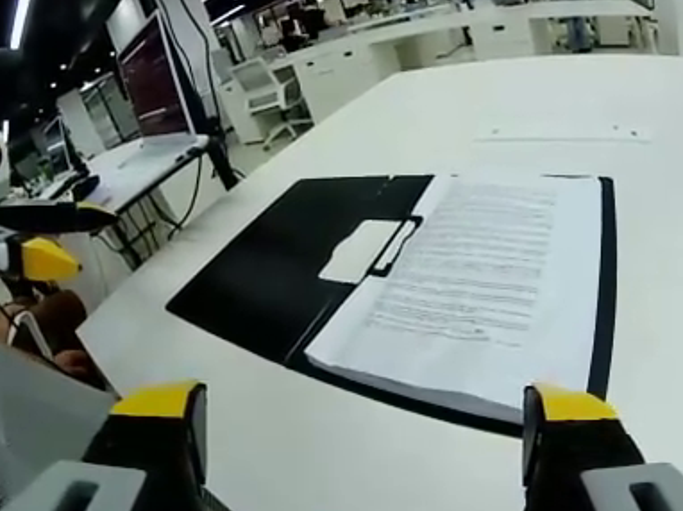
distance camera pixel x=231, y=227
589 mm
Let me know the depth of pixel x=151, y=358.
389 mm
depth of pixel x=487, y=413
217 mm
Could you tell me how far apart pixel x=247, y=233 and pixel x=444, y=100 really are?
514 mm
Please report the distance between the lens and pixel x=295, y=67.
2801 mm
